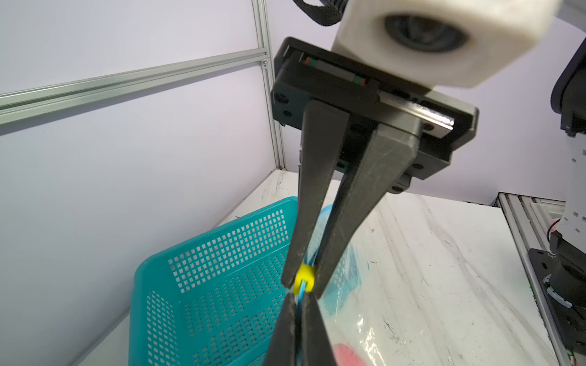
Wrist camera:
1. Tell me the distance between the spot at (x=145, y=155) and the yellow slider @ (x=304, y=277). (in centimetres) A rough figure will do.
50
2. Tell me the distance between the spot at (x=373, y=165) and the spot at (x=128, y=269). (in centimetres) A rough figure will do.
58
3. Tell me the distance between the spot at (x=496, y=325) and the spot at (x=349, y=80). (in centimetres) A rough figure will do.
51
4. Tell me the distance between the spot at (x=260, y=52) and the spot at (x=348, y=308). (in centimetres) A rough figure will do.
69
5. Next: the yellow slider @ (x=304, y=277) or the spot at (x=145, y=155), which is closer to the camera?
yellow slider @ (x=304, y=277)
